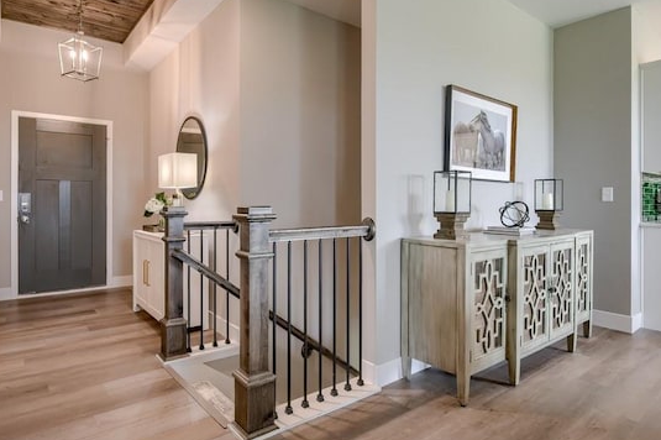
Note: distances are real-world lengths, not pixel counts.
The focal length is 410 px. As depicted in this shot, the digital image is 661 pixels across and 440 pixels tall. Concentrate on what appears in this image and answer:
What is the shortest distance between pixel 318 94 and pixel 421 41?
108 cm

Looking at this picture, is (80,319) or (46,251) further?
(46,251)

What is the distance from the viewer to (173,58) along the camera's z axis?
428cm

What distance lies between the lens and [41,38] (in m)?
4.31

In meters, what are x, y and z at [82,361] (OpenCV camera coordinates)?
(-1.63, 0.92, 2.66)

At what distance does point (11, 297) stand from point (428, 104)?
4639 millimetres

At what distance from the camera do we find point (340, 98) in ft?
11.8

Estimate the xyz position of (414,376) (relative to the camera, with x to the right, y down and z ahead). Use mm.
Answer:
(507, 947, 2572)

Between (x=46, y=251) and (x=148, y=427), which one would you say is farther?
(x=46, y=251)

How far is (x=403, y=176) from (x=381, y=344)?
3.30ft

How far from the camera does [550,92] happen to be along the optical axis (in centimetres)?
386

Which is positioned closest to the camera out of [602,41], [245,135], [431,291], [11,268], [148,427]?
[148,427]

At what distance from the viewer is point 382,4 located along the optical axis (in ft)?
7.79

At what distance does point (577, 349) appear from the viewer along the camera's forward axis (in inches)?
121

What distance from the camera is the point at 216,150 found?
11.1ft

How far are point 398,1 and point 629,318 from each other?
309cm

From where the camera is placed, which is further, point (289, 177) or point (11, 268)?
point (11, 268)

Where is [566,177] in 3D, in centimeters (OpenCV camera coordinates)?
(212, -39, 382)

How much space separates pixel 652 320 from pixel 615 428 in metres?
2.05

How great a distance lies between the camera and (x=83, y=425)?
1.92 m

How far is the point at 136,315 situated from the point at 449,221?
2.93 meters

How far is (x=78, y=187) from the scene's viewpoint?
4691 mm

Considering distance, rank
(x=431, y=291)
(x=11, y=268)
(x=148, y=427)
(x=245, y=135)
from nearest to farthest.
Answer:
(x=148, y=427) < (x=431, y=291) < (x=245, y=135) < (x=11, y=268)
